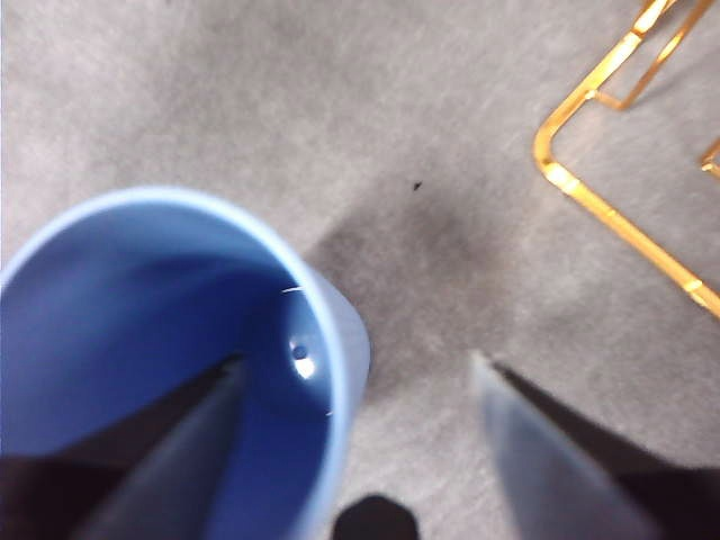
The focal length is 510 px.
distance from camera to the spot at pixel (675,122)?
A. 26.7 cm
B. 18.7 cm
B
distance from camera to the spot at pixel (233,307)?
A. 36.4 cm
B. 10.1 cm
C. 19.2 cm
C
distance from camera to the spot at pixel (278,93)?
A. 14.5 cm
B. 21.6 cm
B
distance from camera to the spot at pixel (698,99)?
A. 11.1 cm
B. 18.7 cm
B
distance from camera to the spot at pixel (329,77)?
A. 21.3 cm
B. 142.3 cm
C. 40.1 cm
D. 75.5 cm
A
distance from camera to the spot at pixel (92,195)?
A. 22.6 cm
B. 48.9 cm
A
